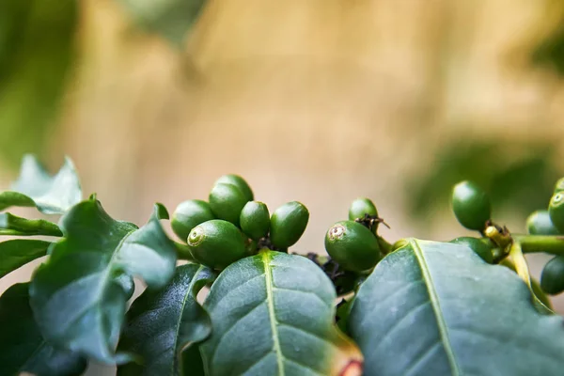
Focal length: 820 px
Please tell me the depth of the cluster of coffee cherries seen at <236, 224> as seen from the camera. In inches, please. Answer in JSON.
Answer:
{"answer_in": 8.3}
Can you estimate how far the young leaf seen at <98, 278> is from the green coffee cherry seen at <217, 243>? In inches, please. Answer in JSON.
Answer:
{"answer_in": 1.2}
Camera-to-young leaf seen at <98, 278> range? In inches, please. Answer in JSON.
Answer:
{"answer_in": 6.8}
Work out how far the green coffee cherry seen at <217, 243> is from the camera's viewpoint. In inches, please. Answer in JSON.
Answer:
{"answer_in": 7.6}
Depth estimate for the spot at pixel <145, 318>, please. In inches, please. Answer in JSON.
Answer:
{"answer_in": 7.5}
